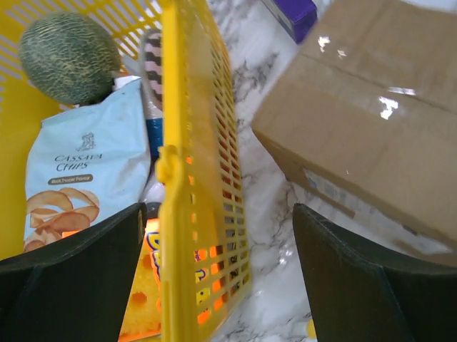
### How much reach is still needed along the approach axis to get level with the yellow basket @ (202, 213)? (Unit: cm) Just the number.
4.2

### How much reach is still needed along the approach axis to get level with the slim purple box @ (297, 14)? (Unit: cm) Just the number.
34.2

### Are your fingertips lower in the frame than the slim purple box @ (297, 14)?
yes

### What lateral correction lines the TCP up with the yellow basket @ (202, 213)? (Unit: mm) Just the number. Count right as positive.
-17

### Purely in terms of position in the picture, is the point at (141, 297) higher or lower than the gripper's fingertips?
lower

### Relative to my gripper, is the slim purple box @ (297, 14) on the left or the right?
right

